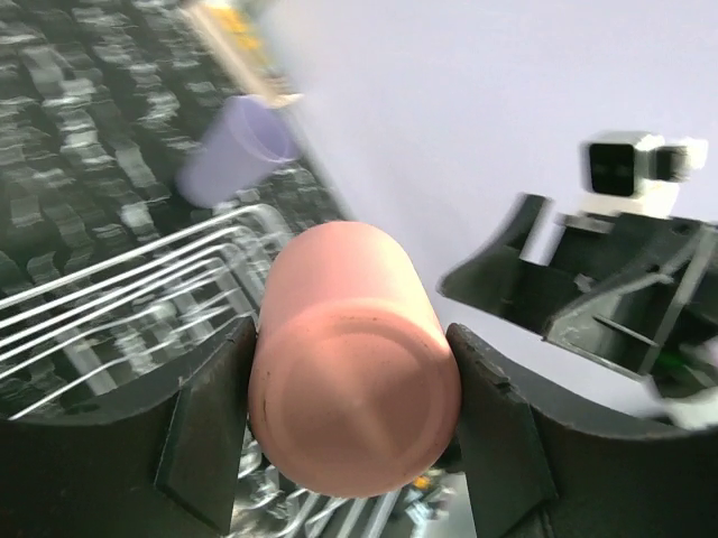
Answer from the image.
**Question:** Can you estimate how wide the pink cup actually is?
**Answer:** About 5.4 centimetres

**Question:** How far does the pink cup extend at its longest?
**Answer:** About 9.9 centimetres

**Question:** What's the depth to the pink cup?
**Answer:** About 11.9 centimetres

